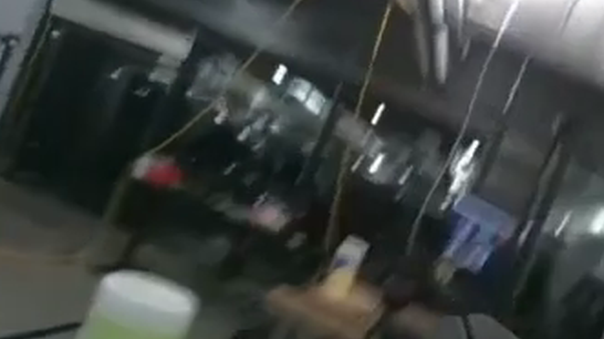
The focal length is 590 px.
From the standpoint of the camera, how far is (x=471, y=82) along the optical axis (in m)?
4.212

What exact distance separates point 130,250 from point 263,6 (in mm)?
2149

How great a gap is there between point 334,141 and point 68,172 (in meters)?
2.135

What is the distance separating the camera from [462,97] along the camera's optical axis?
13.829 feet

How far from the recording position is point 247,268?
4.543 m

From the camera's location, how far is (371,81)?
4483 millimetres

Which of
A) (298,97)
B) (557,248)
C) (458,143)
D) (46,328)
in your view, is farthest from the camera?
(298,97)

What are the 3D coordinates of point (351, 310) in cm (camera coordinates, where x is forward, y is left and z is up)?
(229.2, -19.6, -55.4)

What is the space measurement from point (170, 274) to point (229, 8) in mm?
2103

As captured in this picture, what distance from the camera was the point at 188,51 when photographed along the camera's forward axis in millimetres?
4927

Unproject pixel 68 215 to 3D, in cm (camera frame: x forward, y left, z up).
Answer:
(499.8, 177.8, -38.0)

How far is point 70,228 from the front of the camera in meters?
4.976

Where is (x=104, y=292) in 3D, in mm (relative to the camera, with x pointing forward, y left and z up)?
(689, 212, -137)

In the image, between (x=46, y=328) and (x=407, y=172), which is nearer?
(x=46, y=328)

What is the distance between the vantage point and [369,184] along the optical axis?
14.183ft

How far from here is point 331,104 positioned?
4.549 meters

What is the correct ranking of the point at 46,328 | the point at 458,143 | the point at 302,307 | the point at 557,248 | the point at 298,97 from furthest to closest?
the point at 298,97 → the point at 458,143 → the point at 557,248 → the point at 46,328 → the point at 302,307

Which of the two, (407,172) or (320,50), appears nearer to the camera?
(407,172)

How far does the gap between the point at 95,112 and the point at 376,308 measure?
11.119 ft

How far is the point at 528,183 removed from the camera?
3.906 m

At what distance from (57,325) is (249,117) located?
202.8 cm

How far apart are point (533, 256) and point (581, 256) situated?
1.051 feet

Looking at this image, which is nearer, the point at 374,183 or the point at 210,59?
the point at 374,183
